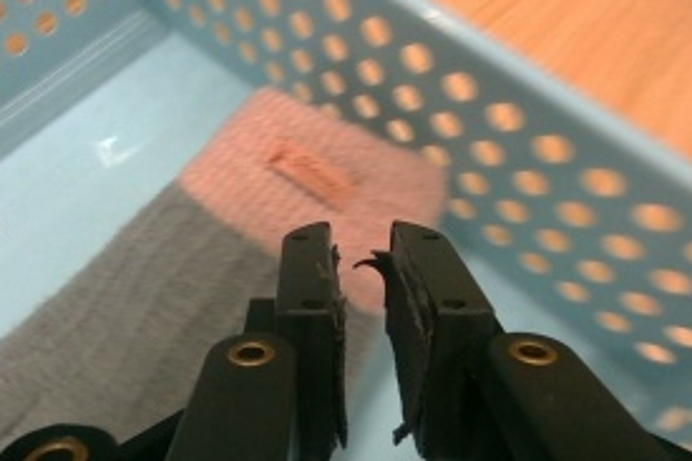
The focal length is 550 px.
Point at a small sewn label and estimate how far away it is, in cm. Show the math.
Pixel: (318, 175)
Endpoints: (272, 146), (350, 198)
Size in the image = sqrt((350 - 272)^2 + (198 - 146)^2) = 94 px
Actual size ≈ 3.2 cm
Distance from the camera = focal length * actual size / size in the image = 550 * 3.2 / 94 = 18.7 cm
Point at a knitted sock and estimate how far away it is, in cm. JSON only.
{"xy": [96, 364], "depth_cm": 17.9}
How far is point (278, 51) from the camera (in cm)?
20.2
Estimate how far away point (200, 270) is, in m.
0.178
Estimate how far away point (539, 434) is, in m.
0.061
